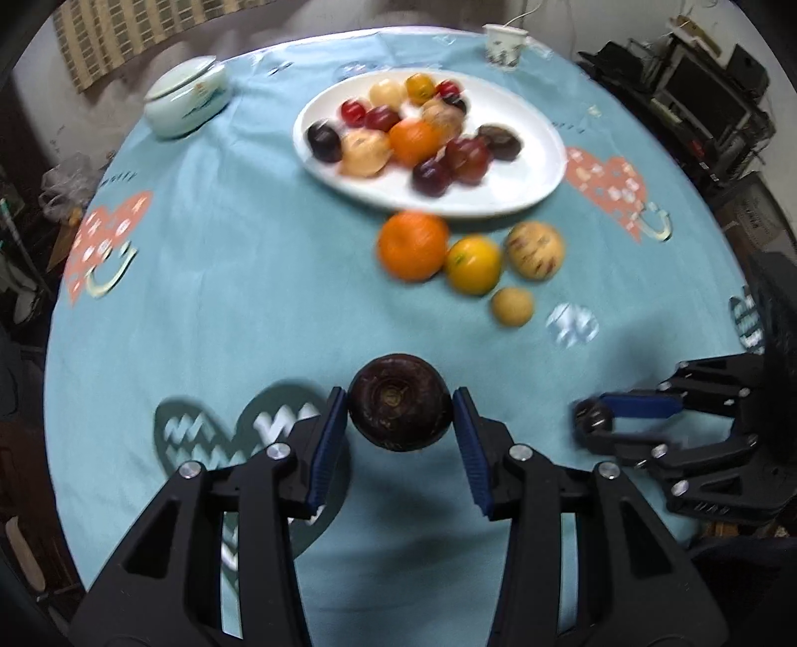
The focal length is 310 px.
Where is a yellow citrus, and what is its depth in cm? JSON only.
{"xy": [472, 264], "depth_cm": 17.9}
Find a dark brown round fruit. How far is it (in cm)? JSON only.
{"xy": [399, 409], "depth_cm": 11.3}
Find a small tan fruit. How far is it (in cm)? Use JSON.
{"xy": [512, 305], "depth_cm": 18.3}
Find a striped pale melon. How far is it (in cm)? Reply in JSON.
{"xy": [535, 249], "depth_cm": 19.0}
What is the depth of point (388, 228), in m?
0.186
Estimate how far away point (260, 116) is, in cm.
28.3
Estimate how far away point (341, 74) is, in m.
0.334
